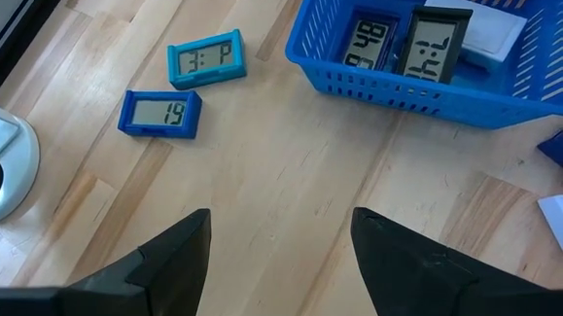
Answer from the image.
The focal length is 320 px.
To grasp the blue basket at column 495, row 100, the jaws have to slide right.
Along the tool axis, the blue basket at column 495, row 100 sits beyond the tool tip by 6.4 centimeters.
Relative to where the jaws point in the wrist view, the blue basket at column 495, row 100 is 3.2 centimeters up.
